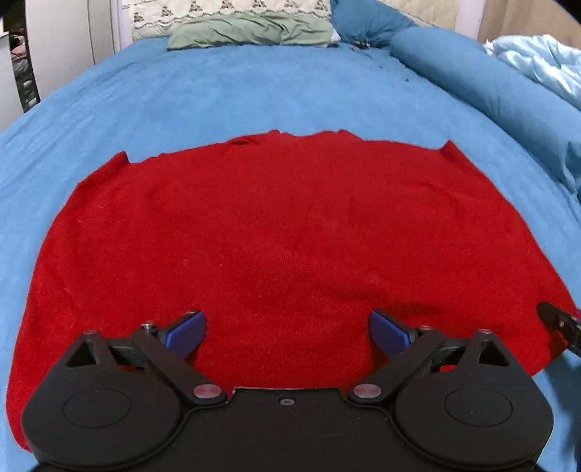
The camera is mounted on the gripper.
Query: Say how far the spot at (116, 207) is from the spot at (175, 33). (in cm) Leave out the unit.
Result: 104.1
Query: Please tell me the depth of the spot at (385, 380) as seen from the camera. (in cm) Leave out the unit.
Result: 6.5
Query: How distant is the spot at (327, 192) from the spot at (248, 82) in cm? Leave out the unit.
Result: 34.7
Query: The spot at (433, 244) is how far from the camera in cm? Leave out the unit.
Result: 18.1
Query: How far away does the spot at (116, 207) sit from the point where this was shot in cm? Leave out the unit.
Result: 17.7
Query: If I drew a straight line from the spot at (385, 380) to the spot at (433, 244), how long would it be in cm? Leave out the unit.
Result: 14.7
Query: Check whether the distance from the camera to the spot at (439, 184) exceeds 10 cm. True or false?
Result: True.
